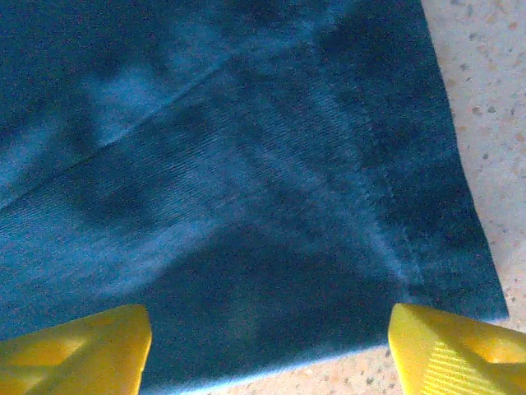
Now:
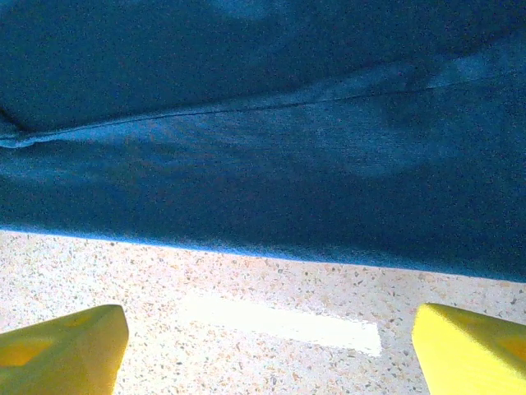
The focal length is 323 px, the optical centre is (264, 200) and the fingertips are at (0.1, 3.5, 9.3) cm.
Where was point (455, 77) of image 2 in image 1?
[130, 116]
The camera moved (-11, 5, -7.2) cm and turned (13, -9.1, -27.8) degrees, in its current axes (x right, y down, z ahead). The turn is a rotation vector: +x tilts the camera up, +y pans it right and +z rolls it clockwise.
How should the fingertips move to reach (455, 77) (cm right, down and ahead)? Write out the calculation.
Same point in image 1: (130, 116)
Lens distortion: small
Without the rotation = (130, 116) rotated by (-13, 9.1, 27.8) degrees = (222, 154)
Shift in x = 222 − 455 = -233 px
Pixels from centre = 222 − 264 = -42 px
Depth = (focal length × move right − pixels from centre × move ahead) / shift = (323 × (-11) − (-42) × (-7.2)) / (-233) = (-3553 − 302.4) / (-233) = -3855.4 / (-233) = 16.5 cm
Right of the camera ≈ 9.9 cm
Down from the camera ≈ -6.4 cm
Offset = (right, down, depth) − fingertips = (9.9, -6.4, 16.5) − (0.1, 3.5, 9.3) = (9.8, -9.9, 7.2) cm
Between the fingers? no
